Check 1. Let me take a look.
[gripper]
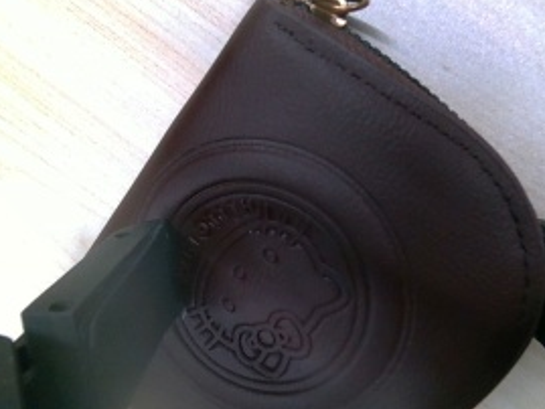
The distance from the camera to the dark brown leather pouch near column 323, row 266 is 8.7cm.
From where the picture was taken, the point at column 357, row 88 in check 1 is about 7.8cm away.
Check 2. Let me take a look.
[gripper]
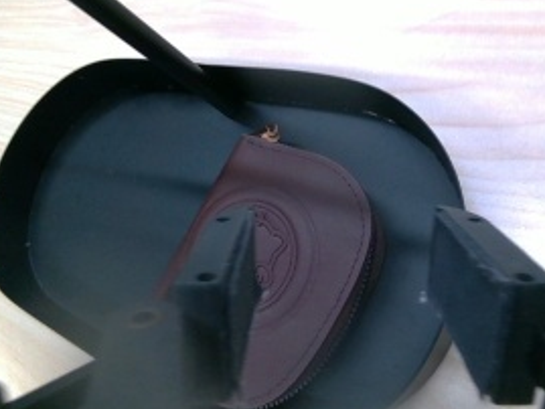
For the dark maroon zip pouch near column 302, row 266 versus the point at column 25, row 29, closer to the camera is the dark maroon zip pouch near column 302, row 266.
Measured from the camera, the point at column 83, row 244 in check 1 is 14.5cm away.
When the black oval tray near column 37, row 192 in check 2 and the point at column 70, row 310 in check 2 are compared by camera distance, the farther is the black oval tray near column 37, row 192 in check 2.
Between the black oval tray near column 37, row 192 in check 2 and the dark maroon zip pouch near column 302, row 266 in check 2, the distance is 23.3cm.
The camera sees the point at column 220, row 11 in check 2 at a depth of 29.2cm.
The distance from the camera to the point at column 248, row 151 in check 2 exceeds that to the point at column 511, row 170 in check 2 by 2.7cm.
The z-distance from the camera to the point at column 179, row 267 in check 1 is 9.2cm.
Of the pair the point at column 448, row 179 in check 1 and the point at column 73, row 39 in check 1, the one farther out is the point at column 73, row 39 in check 1.
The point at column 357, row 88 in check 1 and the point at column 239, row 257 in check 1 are 4.2cm apart.
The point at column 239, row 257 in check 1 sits 9.3cm from the camera.
